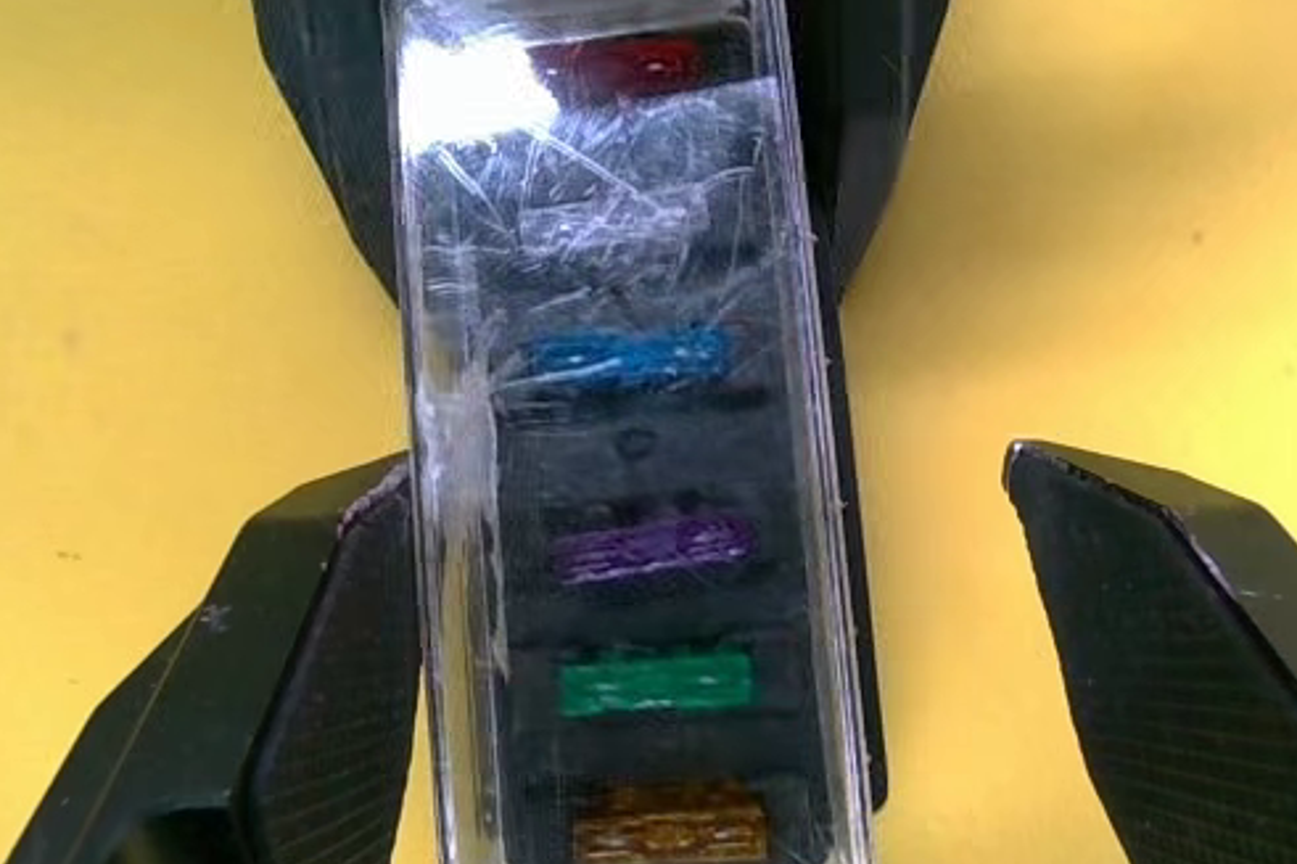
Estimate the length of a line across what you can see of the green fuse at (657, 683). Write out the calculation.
True size ≈ 1.9 cm
Edge pixels: (560, 689), (750, 678)
Apparent size = √((750 − 560)² + (689 − 678)²) = 190 px
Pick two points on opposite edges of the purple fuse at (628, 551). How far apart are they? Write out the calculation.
True size ≈ 2.0 cm
Edge pixels: (553, 563), (754, 533)
Apparent size = √((754 − 553)² + (563 − 533)²) = 203 px
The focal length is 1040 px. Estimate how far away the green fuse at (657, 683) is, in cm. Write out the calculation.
Distance from the camera = focal length × true size / apparent size = 1040 × 1.9 / 190 = 10.4 cm
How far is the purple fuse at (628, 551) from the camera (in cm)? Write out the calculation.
Distance from the camera = focal length × true size / apparent size = 1040 × 2.0 / 203 = 10.2 cm
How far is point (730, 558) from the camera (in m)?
0.103
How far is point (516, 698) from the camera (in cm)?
10.3
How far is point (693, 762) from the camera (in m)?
0.101
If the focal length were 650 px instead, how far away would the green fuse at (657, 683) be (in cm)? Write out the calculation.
Distance from the camera = focal length × true size / apparent size = 650 × 1.9 / 190 = 6.5 cm
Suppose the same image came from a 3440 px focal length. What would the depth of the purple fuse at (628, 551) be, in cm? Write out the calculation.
Distance from the camera = focal length × true size / apparent size = 3440 × 2.0 / 203 = 33.9 cm
